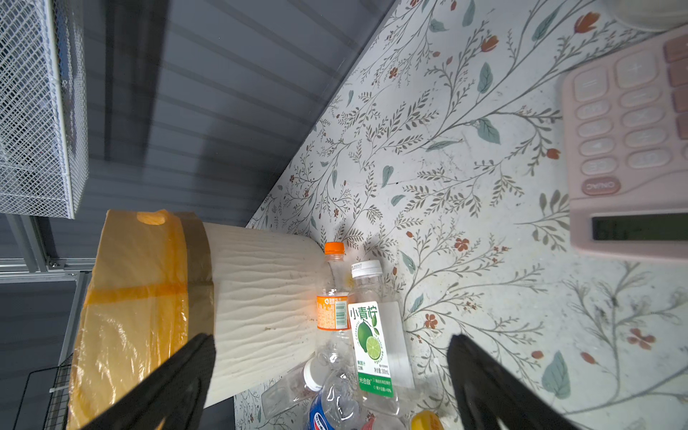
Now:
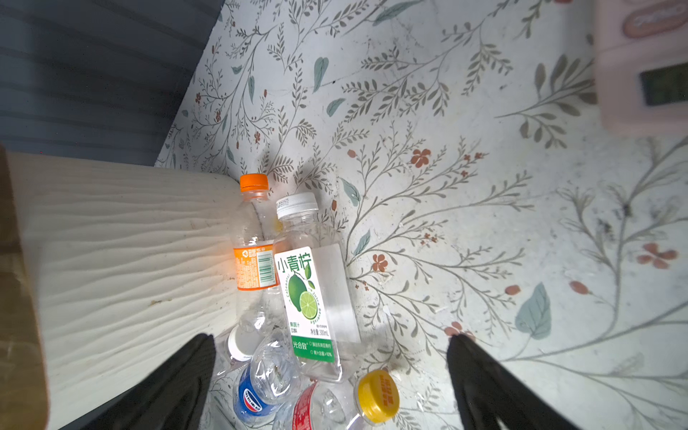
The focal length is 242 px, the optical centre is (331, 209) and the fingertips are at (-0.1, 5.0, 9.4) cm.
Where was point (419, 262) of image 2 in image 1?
[463, 323]
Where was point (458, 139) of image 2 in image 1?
[489, 235]
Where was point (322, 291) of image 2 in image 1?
[384, 337]
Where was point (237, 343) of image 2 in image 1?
[311, 374]
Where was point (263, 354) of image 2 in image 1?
[333, 384]
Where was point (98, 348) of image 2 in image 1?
[234, 354]
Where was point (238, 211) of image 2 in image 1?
[322, 268]
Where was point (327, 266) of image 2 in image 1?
[388, 319]
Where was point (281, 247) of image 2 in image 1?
[352, 299]
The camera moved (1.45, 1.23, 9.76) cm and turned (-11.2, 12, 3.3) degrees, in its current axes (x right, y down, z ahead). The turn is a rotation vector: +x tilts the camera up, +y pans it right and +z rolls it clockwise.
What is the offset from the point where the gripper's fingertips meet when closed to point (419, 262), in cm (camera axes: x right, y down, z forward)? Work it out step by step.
Match in image 1: (463, 323)
Lens distortion: small
With the camera's turn undone = (463, 323) rotated by (11.2, -12, -3.3) degrees = (401, 257)
Parallax in x = 401 - 419 = -18 px
Pixels from centre = 401 - 331 = 70 px
Depth = (focal length * move right - pixels from centre * move ahead) / parallax = (242 * 1.45 - 70 * 9.76) / (-18) = (350.9 - 683.2) / (-18) = -332.3 / (-18) = 18.5 cm
Right of the camera ~ 6.7 cm
Down from the camera ~ 3.7 cm
Offset = (right, down, depth) - fingertips = (6.7, 3.7, 18.5) - (-0.1, 5.0, 9.4) = (6.8, -1.3, 9.1) cm
Between the fingers? no
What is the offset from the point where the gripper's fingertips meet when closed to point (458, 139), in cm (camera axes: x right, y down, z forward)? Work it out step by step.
Match in image 1: (489, 235)
Lens distortion: small, but non-square pixels can throw off triangulation
Depth ~ 16.8 cm
Right of the camera ~ 8.9 cm
Down from the camera ~ -4.6 cm
Offset = (right, down, depth) - fingertips = (8.9, -4.6, 16.8) - (-0.1, 5.0, 9.4) = (9.0, -9.6, 7.4) cm
Between the fingers? no
